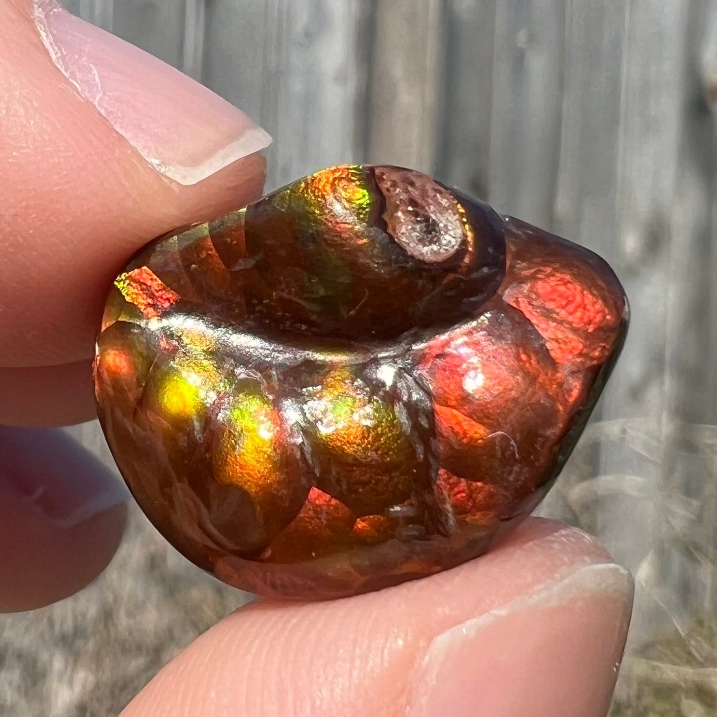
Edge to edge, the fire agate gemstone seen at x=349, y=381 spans one inch.
